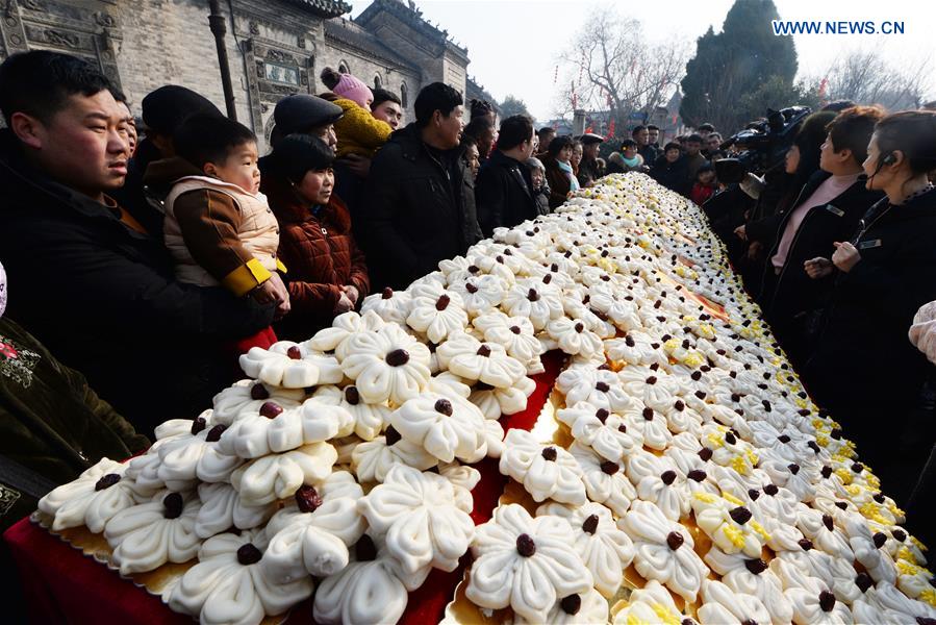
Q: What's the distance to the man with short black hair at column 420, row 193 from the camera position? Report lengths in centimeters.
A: 170.3 cm
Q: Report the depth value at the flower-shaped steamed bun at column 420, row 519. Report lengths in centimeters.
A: 66.8 cm
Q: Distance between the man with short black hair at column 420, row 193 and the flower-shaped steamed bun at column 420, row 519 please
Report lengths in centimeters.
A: 123.9 cm
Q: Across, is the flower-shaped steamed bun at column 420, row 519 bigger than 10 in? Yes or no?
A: No
